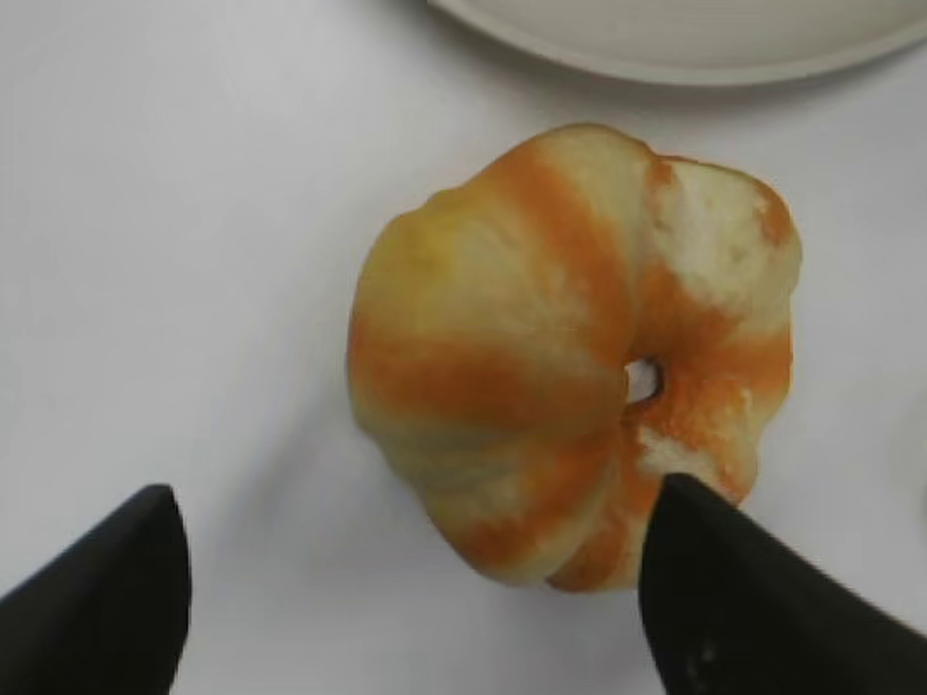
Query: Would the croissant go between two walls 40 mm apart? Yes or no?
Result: No
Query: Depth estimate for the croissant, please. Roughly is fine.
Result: 132 mm
